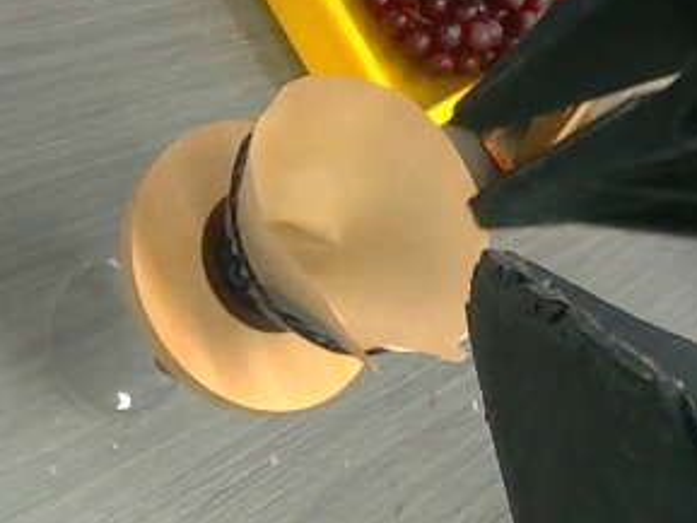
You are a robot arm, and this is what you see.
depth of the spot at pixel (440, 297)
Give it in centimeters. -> 34.6 centimeters
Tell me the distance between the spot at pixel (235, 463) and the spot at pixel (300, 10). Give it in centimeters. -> 27.9 centimeters
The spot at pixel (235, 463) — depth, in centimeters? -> 51.8 centimeters
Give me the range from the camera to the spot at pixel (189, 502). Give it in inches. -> 19.5 inches
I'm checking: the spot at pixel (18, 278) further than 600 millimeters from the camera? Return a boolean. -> false
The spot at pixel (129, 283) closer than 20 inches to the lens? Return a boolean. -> true
